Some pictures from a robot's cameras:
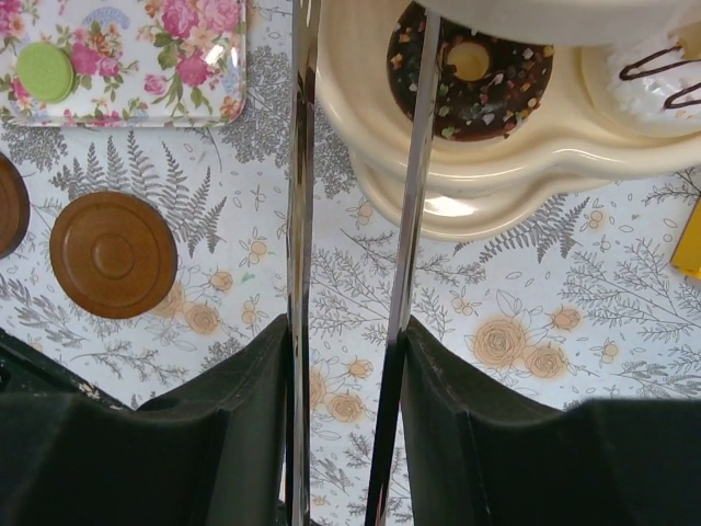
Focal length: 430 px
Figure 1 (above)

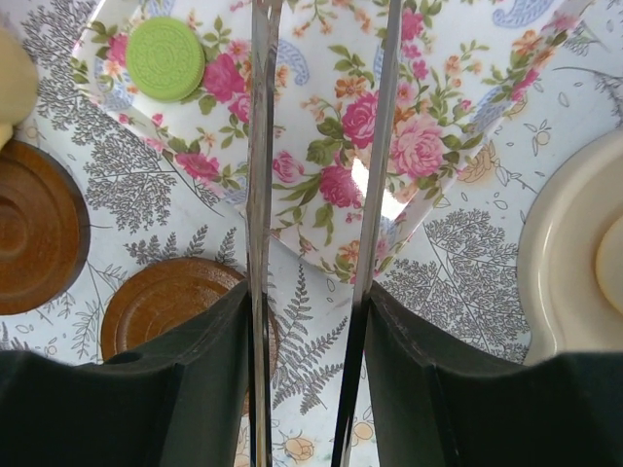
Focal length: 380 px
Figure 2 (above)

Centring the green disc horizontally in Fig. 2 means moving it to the right.
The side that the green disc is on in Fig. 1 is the left.
